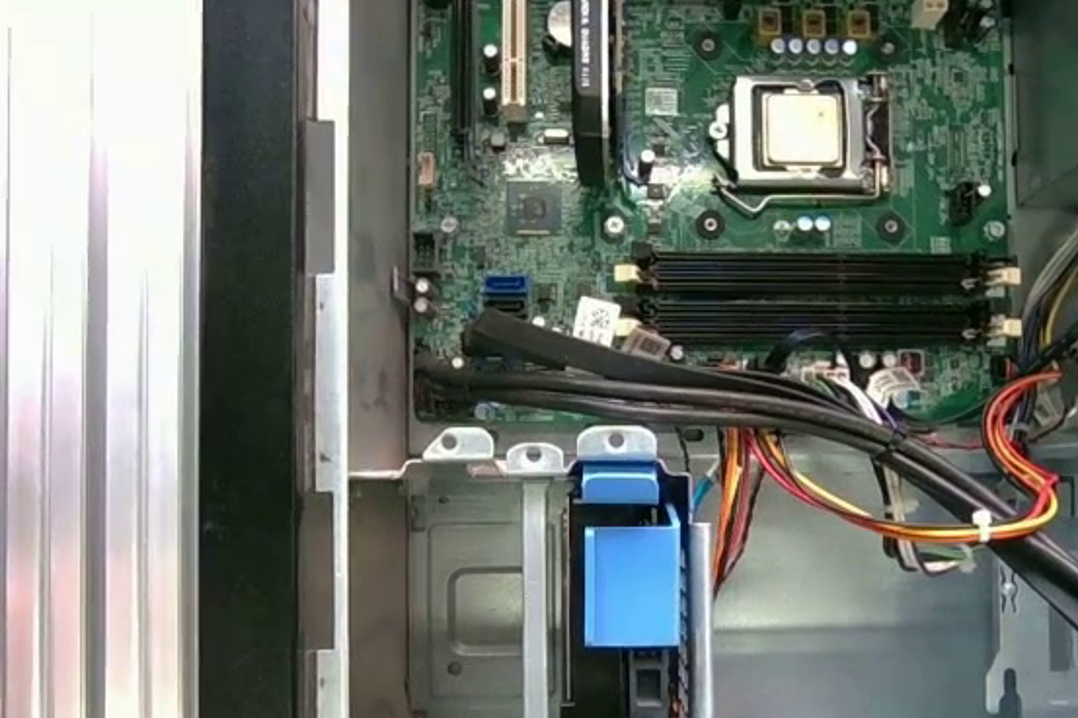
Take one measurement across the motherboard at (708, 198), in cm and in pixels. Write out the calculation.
True span ≈ 24.5 cm
Endpoints: (412, 198), (1006, 198)
Span in pixels = 1006 − 412 = 594 px
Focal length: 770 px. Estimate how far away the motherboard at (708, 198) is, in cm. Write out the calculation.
Distance = focal length × true span ÷ span in pixels = 770 × 24.5 ÷ 594 = 31.8 cm
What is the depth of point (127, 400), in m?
0.318
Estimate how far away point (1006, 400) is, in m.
0.286
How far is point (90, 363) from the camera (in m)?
0.318
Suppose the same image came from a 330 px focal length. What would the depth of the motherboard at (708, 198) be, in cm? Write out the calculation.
Distance = focal length × true span ÷ span in pixels = 330 × 24.5 ÷ 594 = 13.6 cm
